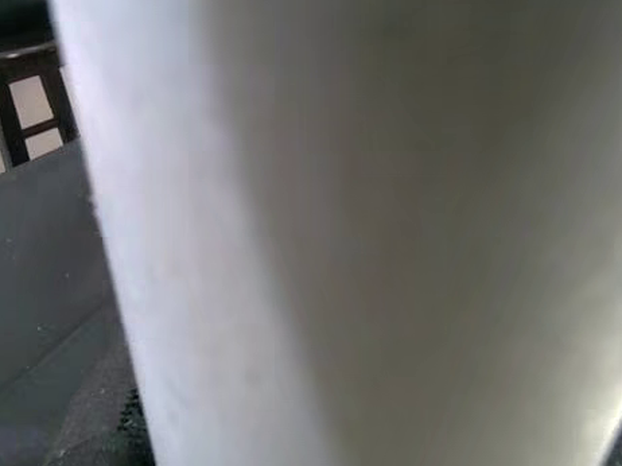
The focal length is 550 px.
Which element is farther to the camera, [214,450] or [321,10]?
[214,450]

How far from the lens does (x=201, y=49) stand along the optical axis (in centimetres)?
4.3

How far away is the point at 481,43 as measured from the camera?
41mm

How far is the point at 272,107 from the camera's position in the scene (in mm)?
44

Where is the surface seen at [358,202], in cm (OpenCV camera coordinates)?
(0.4, -0.3, 4.6)

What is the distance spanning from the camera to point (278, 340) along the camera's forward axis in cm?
5.3

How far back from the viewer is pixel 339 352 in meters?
0.053

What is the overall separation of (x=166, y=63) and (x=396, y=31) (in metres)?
0.019

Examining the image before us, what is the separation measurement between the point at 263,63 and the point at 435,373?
0.033 meters

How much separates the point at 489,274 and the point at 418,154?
0.013 meters

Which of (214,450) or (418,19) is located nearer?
(418,19)

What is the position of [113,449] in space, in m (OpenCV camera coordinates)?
(-0.023, 0.025, 0.063)

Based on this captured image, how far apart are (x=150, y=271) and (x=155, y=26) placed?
2.4cm

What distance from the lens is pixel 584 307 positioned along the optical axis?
0.178ft

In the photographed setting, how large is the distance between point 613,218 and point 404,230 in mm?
19

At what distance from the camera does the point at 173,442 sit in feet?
0.206

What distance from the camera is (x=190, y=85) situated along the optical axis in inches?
1.73

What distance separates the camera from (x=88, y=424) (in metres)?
0.065

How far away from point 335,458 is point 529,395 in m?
0.021

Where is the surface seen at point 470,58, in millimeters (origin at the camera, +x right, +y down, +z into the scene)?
(12, -13, 42)
